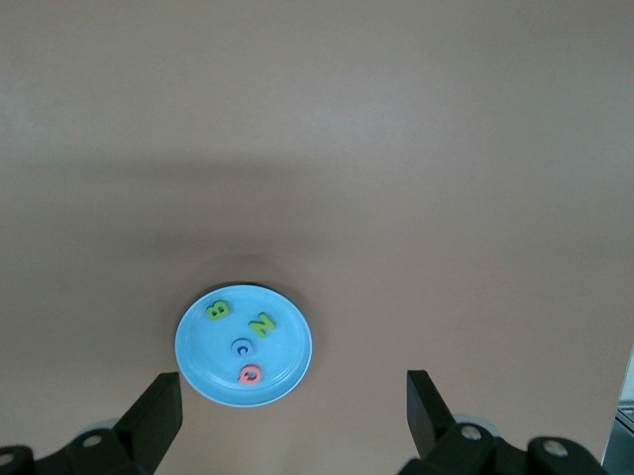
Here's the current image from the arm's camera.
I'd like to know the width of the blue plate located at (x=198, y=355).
19.9 cm
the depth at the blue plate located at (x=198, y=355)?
57.0 cm
